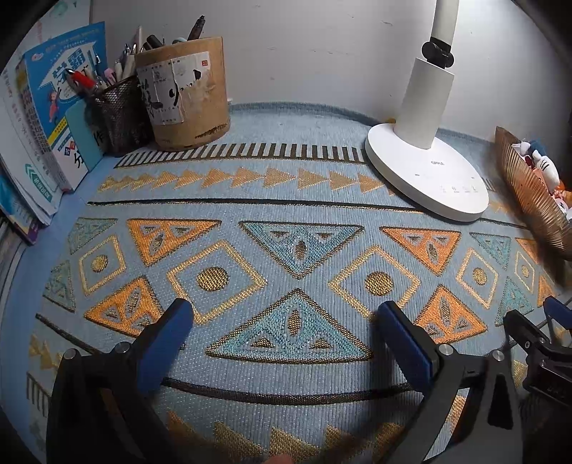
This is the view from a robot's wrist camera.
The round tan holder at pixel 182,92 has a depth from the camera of 15.9 cm.
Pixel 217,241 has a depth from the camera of 14.0 cm.
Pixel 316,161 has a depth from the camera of 19.5 cm.
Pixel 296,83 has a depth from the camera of 22.8 cm.
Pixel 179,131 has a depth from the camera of 19.0 cm.
